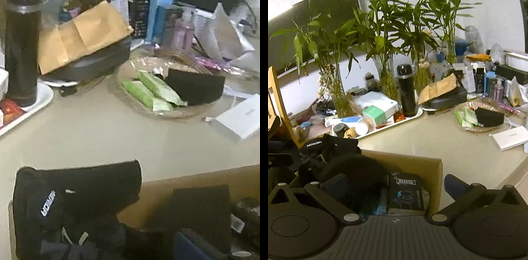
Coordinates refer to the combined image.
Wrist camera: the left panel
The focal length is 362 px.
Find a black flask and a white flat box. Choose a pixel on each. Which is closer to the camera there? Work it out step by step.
Black flask: at (22, 42), depth ≈ 58.2 cm
White flat box: at (246, 118), depth ≈ 65.0 cm
Comparison: 58.2 < 65.0
Closer to the camera: black flask
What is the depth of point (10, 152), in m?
0.546
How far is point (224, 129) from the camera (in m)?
0.650
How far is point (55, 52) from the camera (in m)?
0.666
